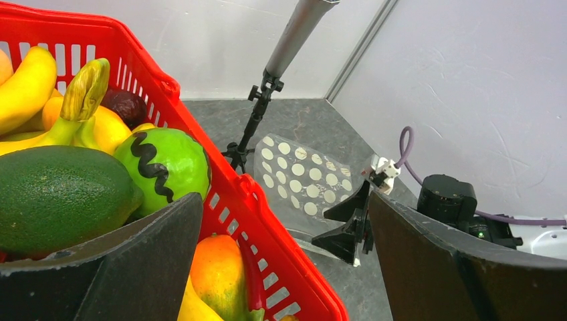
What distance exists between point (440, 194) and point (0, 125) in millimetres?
476

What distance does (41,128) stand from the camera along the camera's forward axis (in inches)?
11.84

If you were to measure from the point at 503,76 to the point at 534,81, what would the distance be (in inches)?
2.46

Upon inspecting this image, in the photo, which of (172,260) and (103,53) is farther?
(103,53)

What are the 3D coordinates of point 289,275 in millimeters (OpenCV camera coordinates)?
(1, 97, 246)

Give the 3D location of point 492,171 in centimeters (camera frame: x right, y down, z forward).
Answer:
(52.7, 2.6, 73.8)

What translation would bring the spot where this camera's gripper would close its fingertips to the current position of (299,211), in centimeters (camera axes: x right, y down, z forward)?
(2.7, 8.8, 46.3)

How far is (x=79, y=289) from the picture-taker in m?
0.062

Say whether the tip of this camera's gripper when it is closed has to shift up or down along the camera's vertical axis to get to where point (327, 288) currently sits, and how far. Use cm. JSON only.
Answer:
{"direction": "down", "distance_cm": 8.3}

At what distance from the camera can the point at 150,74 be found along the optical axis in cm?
32.8

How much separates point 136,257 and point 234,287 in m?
0.173

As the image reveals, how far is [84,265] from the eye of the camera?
0.208ft

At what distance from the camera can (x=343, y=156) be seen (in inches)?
32.85

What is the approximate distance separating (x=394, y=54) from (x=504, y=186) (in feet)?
1.573

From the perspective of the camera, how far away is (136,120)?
1.062 feet

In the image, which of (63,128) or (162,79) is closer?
(63,128)

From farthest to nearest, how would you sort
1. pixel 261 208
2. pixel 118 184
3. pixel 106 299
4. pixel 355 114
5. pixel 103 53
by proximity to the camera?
pixel 355 114 > pixel 103 53 > pixel 261 208 > pixel 118 184 > pixel 106 299

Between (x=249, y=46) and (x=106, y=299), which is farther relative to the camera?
(x=249, y=46)

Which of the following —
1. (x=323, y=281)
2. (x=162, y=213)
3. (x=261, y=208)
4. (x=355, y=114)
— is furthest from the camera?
(x=355, y=114)

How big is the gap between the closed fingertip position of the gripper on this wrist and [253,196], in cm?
12.5

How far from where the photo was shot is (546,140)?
2.139 ft

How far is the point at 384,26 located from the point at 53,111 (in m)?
0.895

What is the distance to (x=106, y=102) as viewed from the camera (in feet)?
1.020

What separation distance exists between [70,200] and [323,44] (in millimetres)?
826

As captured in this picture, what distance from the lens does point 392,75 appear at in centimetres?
89.9

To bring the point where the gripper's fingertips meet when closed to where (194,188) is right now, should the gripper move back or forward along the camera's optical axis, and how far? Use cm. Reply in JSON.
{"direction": "forward", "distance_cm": 7.9}

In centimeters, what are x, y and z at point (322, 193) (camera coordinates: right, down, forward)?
(8.1, 7.6, 68.3)
